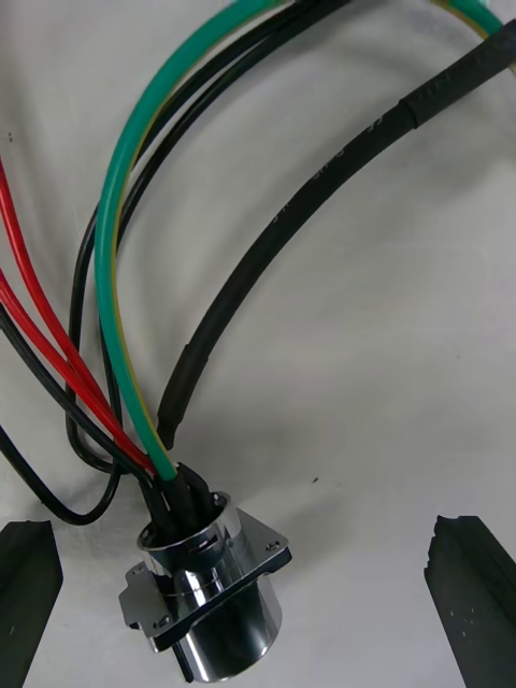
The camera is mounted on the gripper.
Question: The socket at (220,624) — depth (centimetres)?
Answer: 8.1cm

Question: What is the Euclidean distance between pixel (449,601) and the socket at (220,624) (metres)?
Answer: 0.052m

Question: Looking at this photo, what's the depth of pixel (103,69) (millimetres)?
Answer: 71mm

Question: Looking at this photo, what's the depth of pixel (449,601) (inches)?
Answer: 3.7in

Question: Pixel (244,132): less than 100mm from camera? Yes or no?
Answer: Yes

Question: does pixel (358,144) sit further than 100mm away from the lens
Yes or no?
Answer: No

